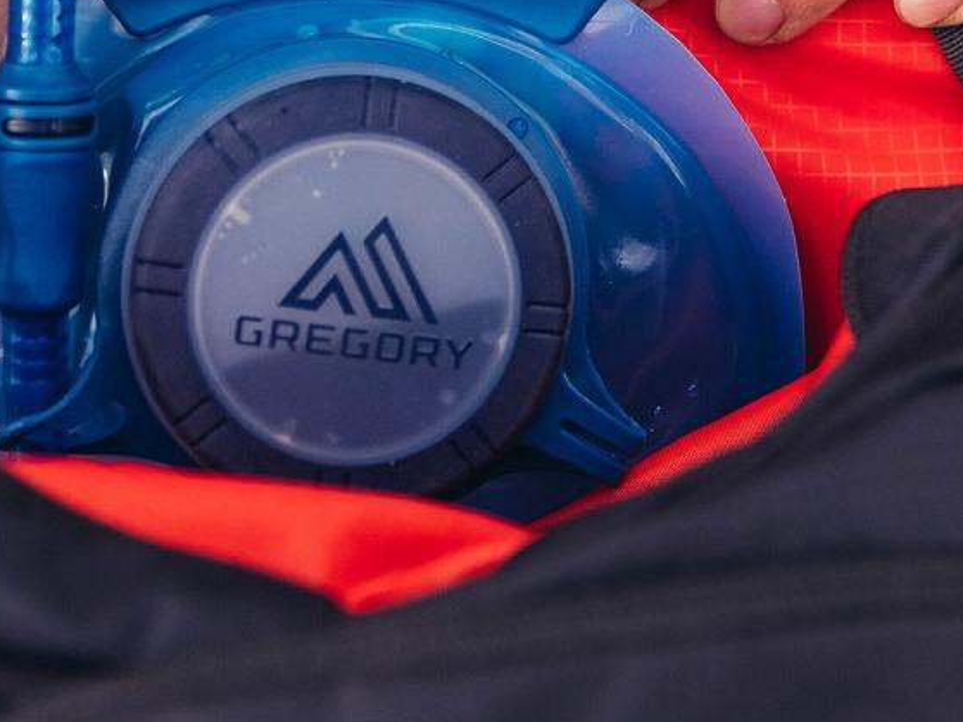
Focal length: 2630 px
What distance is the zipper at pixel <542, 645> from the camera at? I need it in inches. 17.1 in
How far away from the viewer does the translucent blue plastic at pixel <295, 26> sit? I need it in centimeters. 54.0 cm
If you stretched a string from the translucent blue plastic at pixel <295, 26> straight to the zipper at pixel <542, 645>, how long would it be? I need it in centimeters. 15.2 cm
